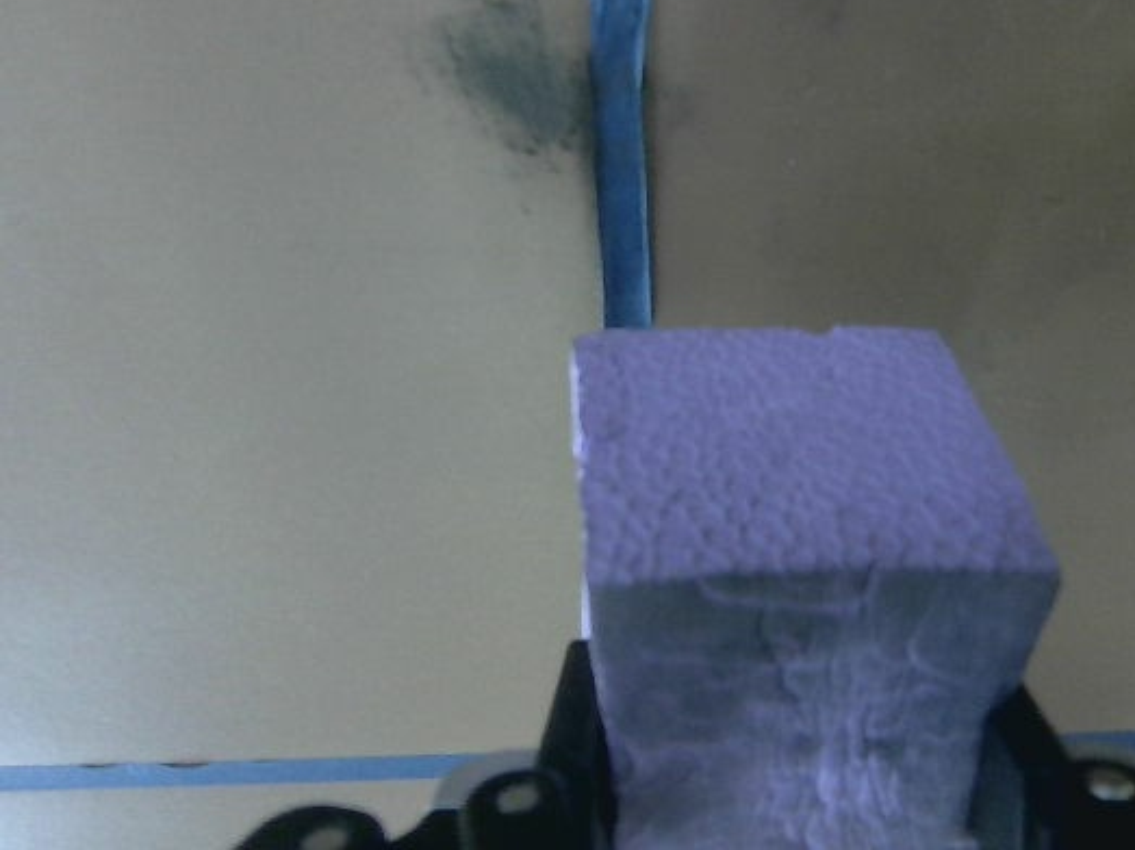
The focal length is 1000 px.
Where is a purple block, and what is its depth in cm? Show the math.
Pixel: (821, 567)
Edge pixels: (591, 593), (1055, 584)
Span in pixels = sqrt((1055 - 591)^2 + (593 - 584)^2) = 464 px
Real span ≈ 5.4 cm
Depth = focal length * real span / span in pixels = 1000 * 5.4 / 464 = 11.6 cm
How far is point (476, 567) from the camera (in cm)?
22.5
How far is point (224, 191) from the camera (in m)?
0.174
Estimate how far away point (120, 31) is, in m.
0.159
